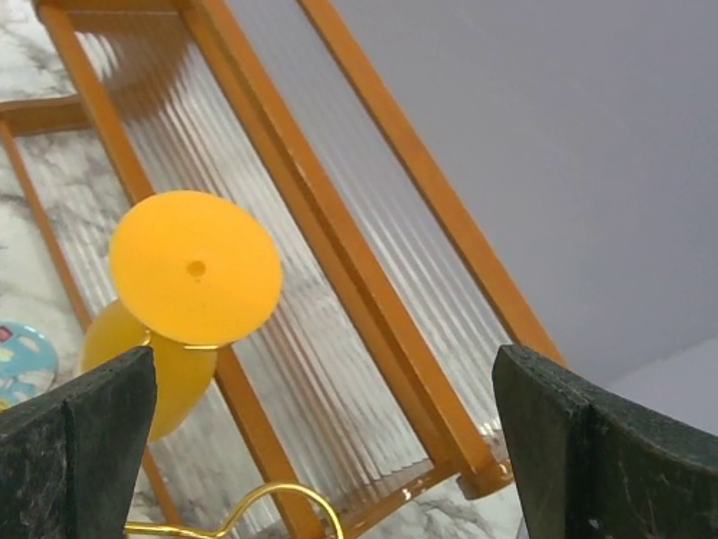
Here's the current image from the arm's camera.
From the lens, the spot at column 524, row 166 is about sixty-one centimetres away.
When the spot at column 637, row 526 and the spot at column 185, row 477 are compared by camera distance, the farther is the spot at column 185, row 477.
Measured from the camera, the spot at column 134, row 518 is forty-five centimetres away.
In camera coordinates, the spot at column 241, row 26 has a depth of thirty-seven centimetres.
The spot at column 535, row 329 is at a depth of thirty-four centimetres.
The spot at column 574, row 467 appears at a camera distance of ten centimetres.
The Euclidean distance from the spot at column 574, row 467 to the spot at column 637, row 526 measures two centimetres.
